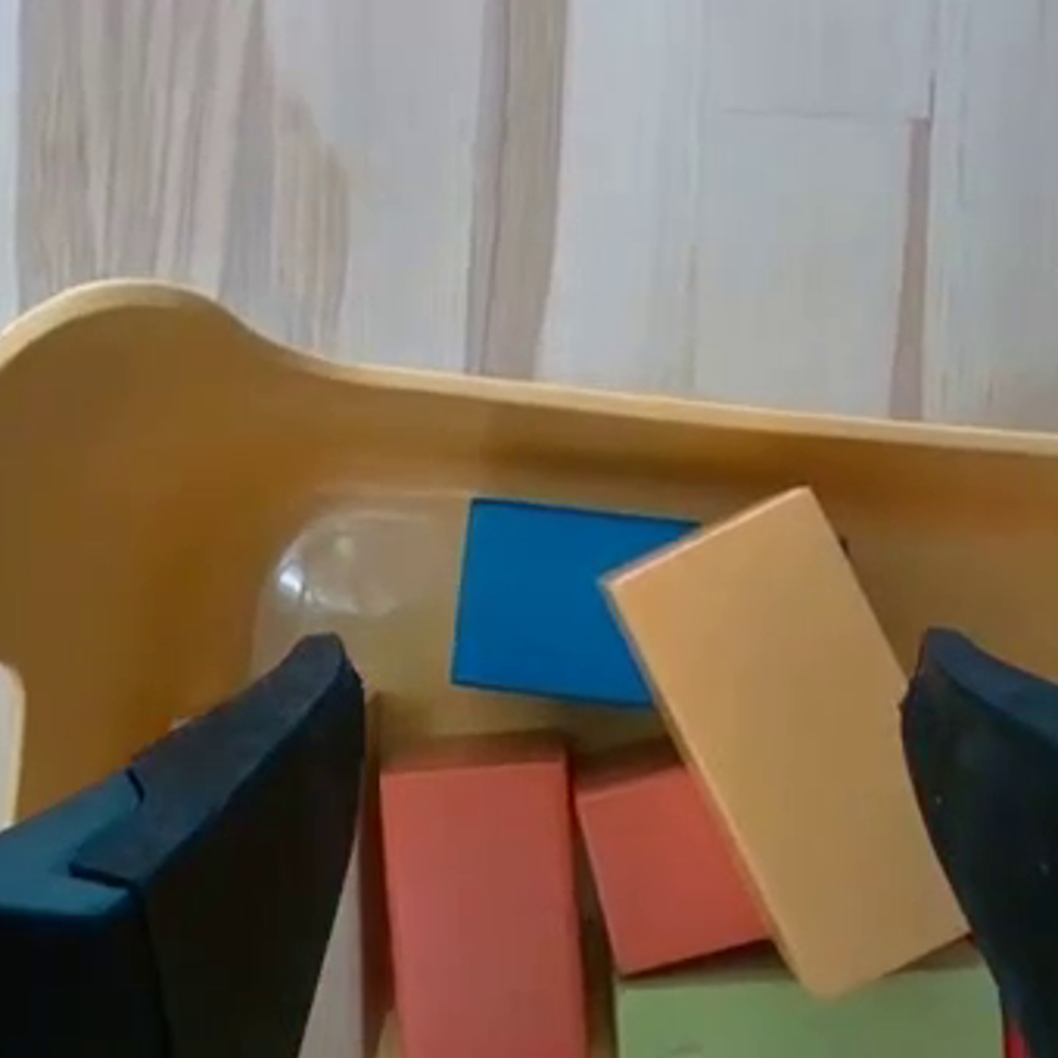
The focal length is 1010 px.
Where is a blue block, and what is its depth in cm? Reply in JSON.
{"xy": [577, 602], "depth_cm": 16.5}
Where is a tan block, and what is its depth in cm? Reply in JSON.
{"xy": [785, 735], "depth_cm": 13.9}
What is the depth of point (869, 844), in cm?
13.9
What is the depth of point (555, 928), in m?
0.165
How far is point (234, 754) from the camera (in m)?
0.076
